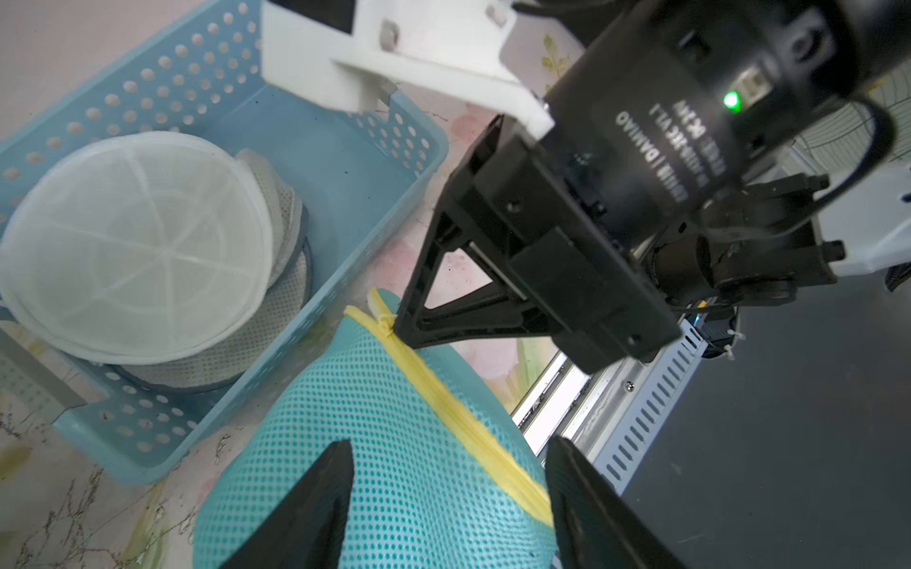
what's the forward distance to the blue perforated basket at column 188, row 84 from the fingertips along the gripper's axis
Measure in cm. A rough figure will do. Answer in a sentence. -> The approach-axis offset between the TCP and the blue perforated basket at column 188, row 84 is 25 cm.
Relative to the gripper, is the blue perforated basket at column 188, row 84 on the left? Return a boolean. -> True
